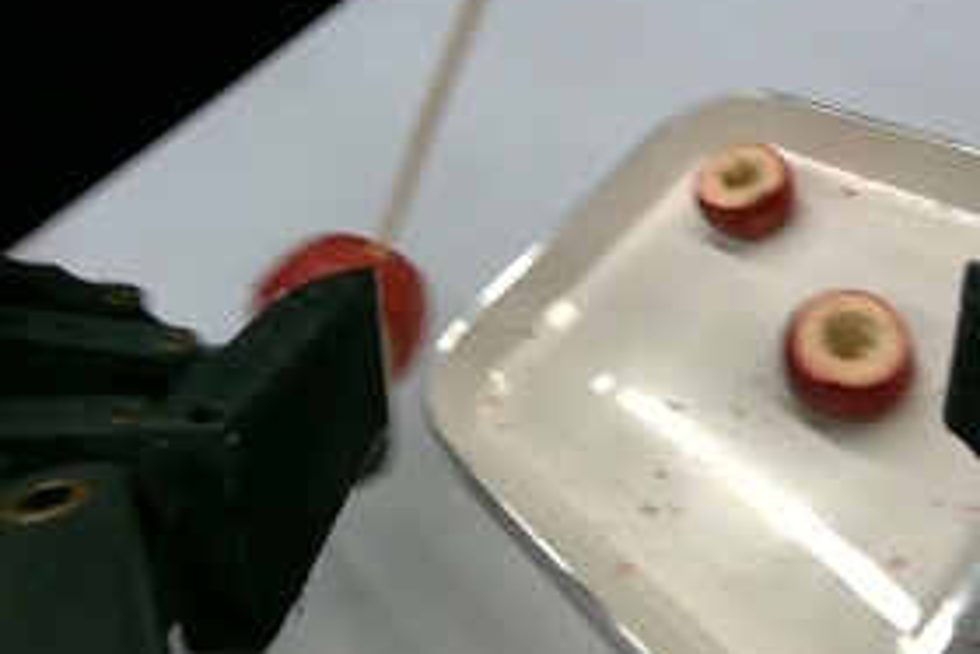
Query: Viewed from the camera, which direction does the thin wooden skewer seen at <407, 176> move if it trades places with the red hollowed strawberry slice seen at <845, 344>: right or left?
Result: right
Query: If the robot pushed the thin wooden skewer seen at <407, 176> sideways toward the red hollowed strawberry slice seen at <845, 344>, would it push to the left or right, as seen by the camera?
Result: right
Query: Suppose we store range-from-camera for the thin wooden skewer seen at <407, 176> and the red hollowed strawberry slice seen at <845, 344>. Which gets the minimum of the two ranges, the thin wooden skewer seen at <407, 176> or the red hollowed strawberry slice seen at <845, 344>?
Result: the red hollowed strawberry slice
